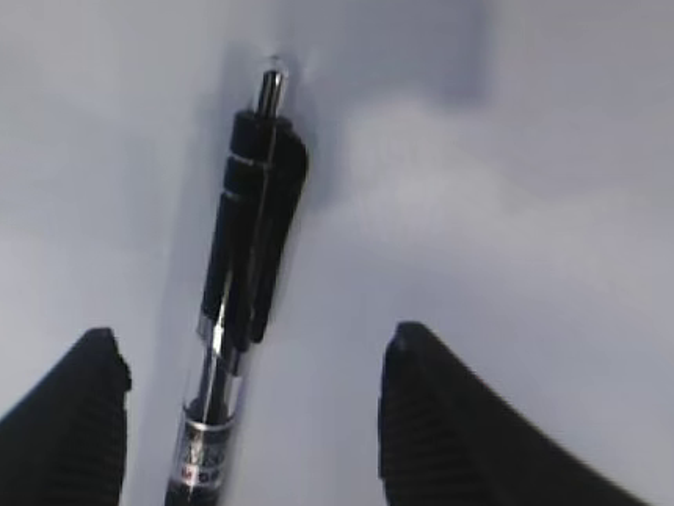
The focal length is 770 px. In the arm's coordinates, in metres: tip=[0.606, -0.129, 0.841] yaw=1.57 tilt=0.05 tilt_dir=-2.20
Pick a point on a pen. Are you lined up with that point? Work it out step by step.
Pen: at (267, 165)
Where the gripper would land: (250, 249)
Gap right in the picture ≈ 0.004 m
Gap up in the picture ≈ 0.017 m
Picture right, in the arm's axes = (cos(yaw), sin(yaw)) = (cos(1.57), sin(1.57)) = (0.001, 1.000)
Picture up, in the arm's axes = (-sin(yaw), cos(yaw)) = (-1.000, 0.001)
Move = gap right · picture right + gap up · picture up = 0.004 · (0.001, 1.000) + 0.017 · (-1.000, 0.001) = (-0.017, 0.004) m
New position = tip + move = (0.606, -0.129) + (-0.017, 0.004) = (0.589, -0.125) m
Length of the move = √((-0.017)² + 0.004²) = 0.017 m
Lined up (within 0.02 m)? 0.017 < 0.02, so yes
